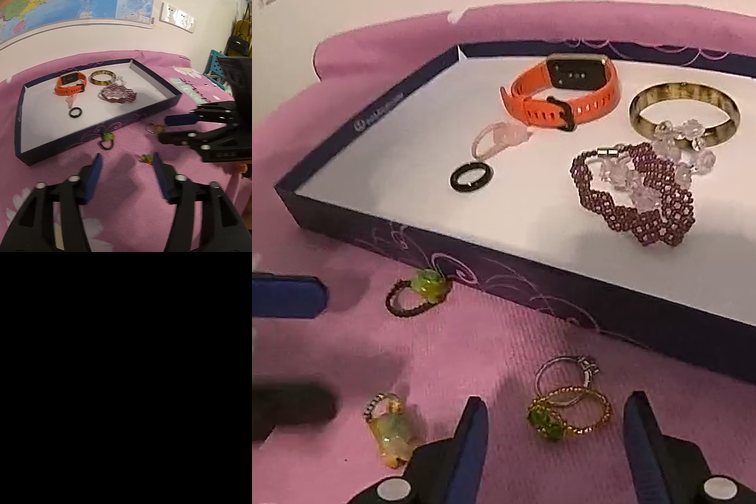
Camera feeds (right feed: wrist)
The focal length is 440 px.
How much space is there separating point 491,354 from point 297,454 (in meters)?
0.086

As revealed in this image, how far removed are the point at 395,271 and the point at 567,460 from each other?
0.383 feet

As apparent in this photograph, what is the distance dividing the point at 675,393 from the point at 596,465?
3.4 cm

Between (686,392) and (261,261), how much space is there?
239mm

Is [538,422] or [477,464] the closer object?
[477,464]

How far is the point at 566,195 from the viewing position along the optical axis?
0.200m

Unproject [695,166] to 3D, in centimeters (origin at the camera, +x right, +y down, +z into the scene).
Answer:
(8.3, -4.0, 17.7)

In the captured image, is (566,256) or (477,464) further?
(566,256)

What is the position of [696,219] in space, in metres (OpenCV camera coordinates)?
(0.080, -0.015, 0.169)

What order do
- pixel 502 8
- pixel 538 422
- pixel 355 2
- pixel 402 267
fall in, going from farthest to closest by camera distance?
pixel 355 2 > pixel 502 8 > pixel 402 267 > pixel 538 422

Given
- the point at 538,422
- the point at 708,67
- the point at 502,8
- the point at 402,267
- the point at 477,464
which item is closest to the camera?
the point at 477,464

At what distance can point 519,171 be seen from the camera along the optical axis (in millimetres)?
222

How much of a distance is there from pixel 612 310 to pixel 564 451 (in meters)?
0.046

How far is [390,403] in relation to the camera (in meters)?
0.136

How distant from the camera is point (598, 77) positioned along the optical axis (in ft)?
0.831

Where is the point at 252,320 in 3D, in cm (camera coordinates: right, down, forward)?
(-13.5, 3.2, 20.2)

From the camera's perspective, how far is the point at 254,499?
13.0 cm

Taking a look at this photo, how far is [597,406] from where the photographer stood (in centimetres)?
12.8

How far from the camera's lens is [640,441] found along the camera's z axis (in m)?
0.091

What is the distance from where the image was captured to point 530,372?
0.143m

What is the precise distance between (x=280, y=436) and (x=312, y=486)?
0.029 metres

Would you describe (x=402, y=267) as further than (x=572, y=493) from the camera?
Yes

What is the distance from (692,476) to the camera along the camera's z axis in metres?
0.073
